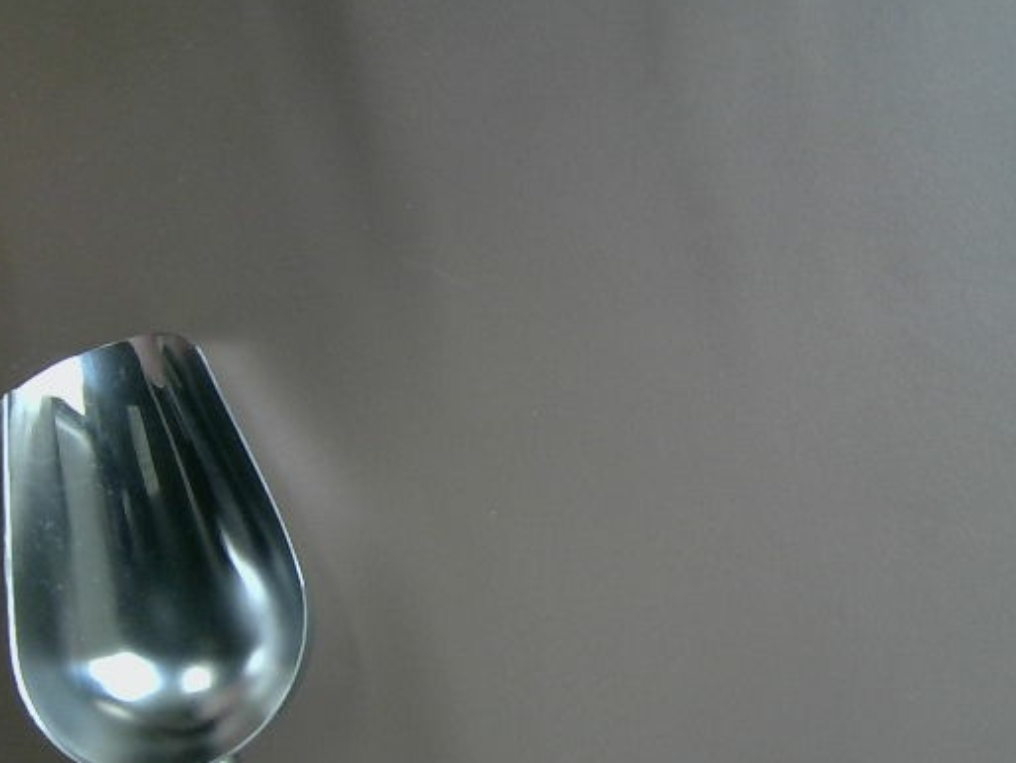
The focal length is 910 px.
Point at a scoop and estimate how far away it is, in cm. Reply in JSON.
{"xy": [155, 572], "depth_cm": 31.0}
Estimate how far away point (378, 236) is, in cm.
32.6
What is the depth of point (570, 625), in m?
0.34
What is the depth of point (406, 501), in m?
0.34
